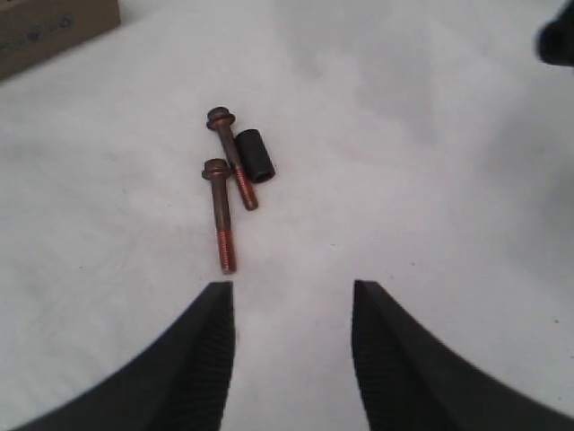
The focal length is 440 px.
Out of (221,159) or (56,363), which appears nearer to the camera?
(56,363)

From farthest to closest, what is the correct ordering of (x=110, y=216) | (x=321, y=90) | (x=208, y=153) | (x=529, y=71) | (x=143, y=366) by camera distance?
(x=529, y=71)
(x=321, y=90)
(x=208, y=153)
(x=110, y=216)
(x=143, y=366)

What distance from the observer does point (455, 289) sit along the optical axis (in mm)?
283

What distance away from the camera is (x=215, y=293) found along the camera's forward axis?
10.7cm

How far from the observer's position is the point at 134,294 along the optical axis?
24.5 centimetres

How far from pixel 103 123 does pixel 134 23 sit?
0.281 feet

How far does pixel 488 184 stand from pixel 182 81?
22.9 centimetres

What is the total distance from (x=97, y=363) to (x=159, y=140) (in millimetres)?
135

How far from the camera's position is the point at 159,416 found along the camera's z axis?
6.1 cm

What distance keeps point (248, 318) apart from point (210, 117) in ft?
0.423

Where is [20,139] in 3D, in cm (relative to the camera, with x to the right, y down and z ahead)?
(-16.1, -3.4, 26.9)

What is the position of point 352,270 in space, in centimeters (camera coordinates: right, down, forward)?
(4.0, 4.6, 27.5)

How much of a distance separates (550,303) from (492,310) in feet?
0.139

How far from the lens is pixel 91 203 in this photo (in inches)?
10.29

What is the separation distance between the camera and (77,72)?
29.5 cm

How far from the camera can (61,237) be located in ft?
0.821

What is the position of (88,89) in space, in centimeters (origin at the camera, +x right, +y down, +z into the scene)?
(-13.0, -7.0, 29.2)

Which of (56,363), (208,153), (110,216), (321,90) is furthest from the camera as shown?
(321,90)

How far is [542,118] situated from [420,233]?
156mm

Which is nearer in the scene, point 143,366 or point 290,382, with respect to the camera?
point 143,366

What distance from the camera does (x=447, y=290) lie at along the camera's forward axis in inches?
11.08

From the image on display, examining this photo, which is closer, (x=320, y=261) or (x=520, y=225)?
(x=320, y=261)

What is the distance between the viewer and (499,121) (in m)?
0.347
